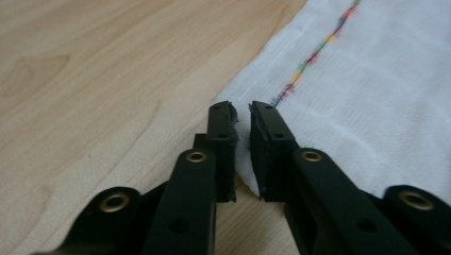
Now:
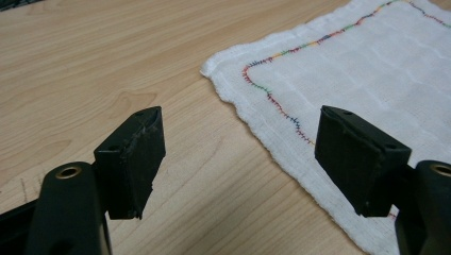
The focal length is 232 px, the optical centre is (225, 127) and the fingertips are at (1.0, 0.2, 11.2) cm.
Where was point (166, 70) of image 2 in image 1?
[80, 24]
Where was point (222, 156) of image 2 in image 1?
[161, 124]
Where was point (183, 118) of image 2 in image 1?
[107, 84]
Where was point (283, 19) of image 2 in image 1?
out of view
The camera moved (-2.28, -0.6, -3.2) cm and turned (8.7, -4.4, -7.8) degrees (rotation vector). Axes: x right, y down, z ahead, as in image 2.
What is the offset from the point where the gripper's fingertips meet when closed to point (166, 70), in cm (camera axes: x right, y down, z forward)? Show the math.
Same point in image 1: (80, 24)
Lens distortion: small
Corrected for the turn = (80, 24) rotated by (-8.7, 4.4, 7.8) degrees = (122, 51)
Parallax in x = 122 - 166 = -44 px
Pixels from centre = 122 - 225 = -103 px
Depth = (focal length * move right - pixels from centre * move ahead) / parallax = (232 * (-2.28) - (-103) * (-3.2)) / (-44) = (-528.96 - 329.6) / (-44) = -858.56 / (-44) = 19.5 cm
Right of the camera = (x - centre x) * depth / focal length = (166 - 225) * 19.5 / 232 = -5.0 cm
Down from the camera = (y - centre y) * depth / focal length = (70 - 127) * 19.5 / 232 = -4.8 cm
Offset = (right, down, depth) - fingertips = (-5.0, -4.8, 19.5) - (1.0, 0.2, 11.2) = (-6.0, -5.0, 8.3) cm
If I closed now, would that point be between the fingertips? no
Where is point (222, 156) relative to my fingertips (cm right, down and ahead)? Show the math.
Same point in image 1: (161, 124)
Lens distortion: small
Corrected for the turn = (161, 124) rotated by (-8.7, 4.4, 7.8) degrees = (178, 152)
Parallax in x = 178 - 222 = -44 px
Pixels from centre = 178 - 225 = -47 px
Depth = (focal length * move right - pixels from centre * move ahead) / parallax = (232 * (-2.28) - (-47) * (-3.2)) / (-44) = (-528.96 - 150.4) / (-44) = -679.36 / (-44) = 15.4 cm
Right of the camera = (x - centre x) * depth / focal length = (222 - 225) * 15.4 / 232 = -0.2 cm
Down from the camera = (y - centre y) * depth / focal length = (156 - 127) * 15.4 / 232 = 1.9 cm
Offset = (right, down, depth) - fingertips = (-0.2, 1.9, 15.4) - (1.0, 0.2, 11.2) = (-1.2, 1.7, 4.2) cm
If I closed now, would that point be between the fingertips? no
